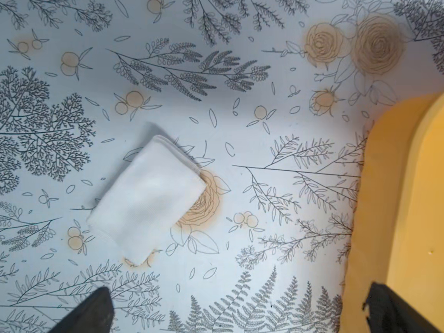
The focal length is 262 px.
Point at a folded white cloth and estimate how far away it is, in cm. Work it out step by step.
Location: (148, 198)
Edge pixels: (114, 243), (186, 154)
Size in pixels = √((186 − 114)² + (243 − 154)²) = 114 px
Physical size ≈ 7.6 cm
Depth = focal length × physical size / size in pixels = 262 × 7.6 / 114 = 17.5 cm
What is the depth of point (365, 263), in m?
0.172
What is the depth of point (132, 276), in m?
0.199
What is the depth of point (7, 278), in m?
0.191
